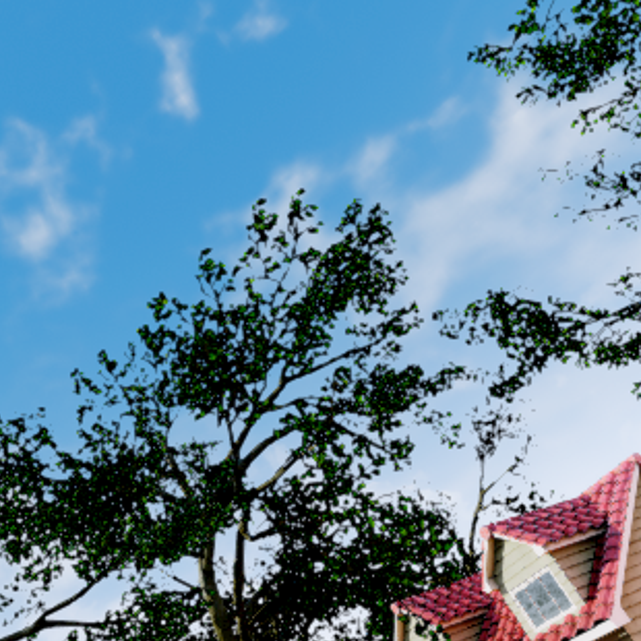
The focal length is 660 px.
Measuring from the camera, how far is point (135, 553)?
1185 cm

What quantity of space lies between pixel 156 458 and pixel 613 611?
19.0 m

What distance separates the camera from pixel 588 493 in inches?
783

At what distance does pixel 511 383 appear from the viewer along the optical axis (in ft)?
102

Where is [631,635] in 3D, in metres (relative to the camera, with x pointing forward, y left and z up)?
(14.79, -6.60, -6.97)

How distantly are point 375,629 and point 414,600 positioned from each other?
313 inches

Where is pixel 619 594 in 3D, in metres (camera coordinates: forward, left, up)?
(15.14, -6.44, -6.19)

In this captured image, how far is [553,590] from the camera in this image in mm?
16283

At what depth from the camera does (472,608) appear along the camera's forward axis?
20.0m

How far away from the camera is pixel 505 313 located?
94.9ft

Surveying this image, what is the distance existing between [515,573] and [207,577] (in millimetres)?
16191

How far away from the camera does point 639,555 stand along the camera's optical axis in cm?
1670

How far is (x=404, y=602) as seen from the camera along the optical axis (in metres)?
20.4

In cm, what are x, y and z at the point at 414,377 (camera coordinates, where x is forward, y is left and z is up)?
(4327, -555, -403)

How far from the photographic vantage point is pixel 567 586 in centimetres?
1590
